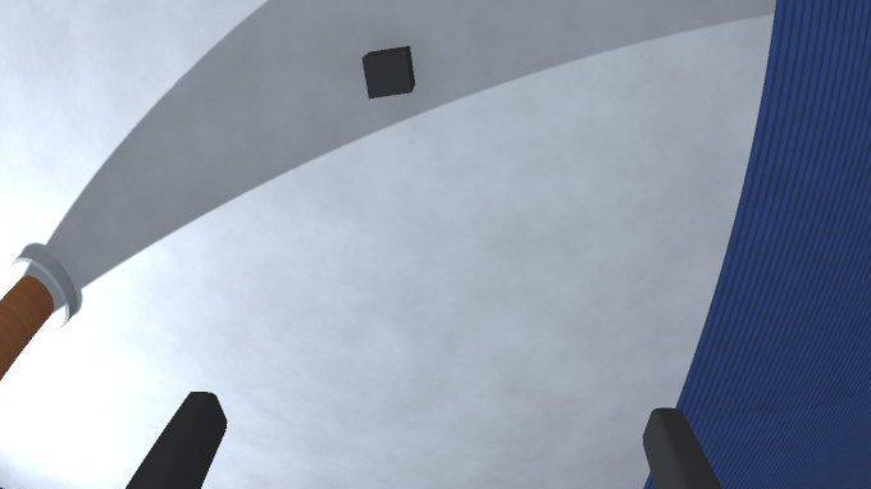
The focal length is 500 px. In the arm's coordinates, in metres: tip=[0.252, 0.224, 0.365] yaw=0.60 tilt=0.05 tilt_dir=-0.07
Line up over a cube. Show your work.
Cube: at (388, 72)
Spot straight below the gripper: (450, 107)
Offset right in the image ≈ -0.038 m
Offset up in the image ≈ 0.030 m
Image right, in the arm's axes = (cos(yaw), sin(yaw)) = (cos(0.60), sin(0.60)) = (0.825, 0.565)
Image up, in the arm's axes = (-sin(yaw), cos(yaw)) = (-0.565, 0.825)
Move = offset right · image right + offset up · image up = -0.038 · (0.825, 0.565) + 0.030 · (-0.565, 0.825) = (-0.048, 0.003) m
Target = tip + move = (0.252, 0.224) + (-0.048, 0.003) = (0.204, 0.227) m
Length of the move = √((-0.048)² + 0.003²) = 0.048 m
Lined up before the move (within 0.02 m)? 0.048 ≥ 0.02, so no
